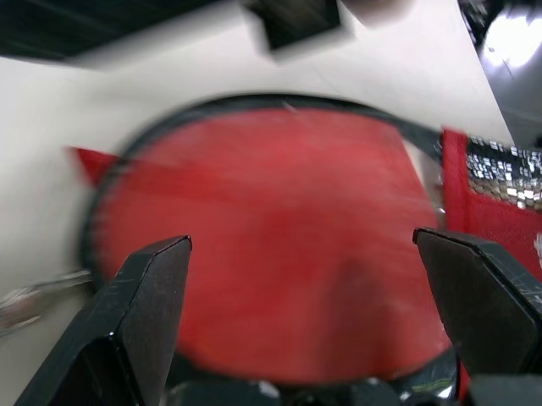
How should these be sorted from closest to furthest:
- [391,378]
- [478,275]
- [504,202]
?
[478,275] < [391,378] < [504,202]

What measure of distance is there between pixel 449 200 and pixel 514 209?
1.34 inches

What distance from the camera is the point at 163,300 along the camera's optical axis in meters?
0.08

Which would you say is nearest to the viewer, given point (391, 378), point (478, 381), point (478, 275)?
point (478, 381)

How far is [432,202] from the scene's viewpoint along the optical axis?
16.9 centimetres

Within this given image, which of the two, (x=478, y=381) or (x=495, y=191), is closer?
(x=478, y=381)

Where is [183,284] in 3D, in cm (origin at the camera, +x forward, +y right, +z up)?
(9.5, -2.5, -2.3)

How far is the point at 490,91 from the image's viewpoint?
25.3 cm

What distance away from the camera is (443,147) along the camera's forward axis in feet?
0.64

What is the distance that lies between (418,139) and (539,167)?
0.224 ft

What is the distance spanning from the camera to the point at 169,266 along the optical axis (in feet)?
0.28

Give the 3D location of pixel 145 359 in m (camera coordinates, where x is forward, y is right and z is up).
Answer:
(0.066, -0.025, -0.031)

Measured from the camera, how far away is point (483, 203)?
17.1 centimetres

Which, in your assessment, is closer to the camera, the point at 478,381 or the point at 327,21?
the point at 478,381

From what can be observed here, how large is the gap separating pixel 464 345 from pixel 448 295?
0.042ft

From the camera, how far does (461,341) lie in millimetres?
78

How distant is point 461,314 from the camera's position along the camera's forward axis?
79 mm

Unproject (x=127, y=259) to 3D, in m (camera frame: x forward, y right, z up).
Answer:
(0.078, -0.034, -0.013)

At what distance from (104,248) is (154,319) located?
7.5cm

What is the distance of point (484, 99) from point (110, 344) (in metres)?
0.28

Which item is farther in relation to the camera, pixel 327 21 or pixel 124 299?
pixel 327 21

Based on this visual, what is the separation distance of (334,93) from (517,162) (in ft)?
0.39

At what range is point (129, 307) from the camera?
2.48 inches
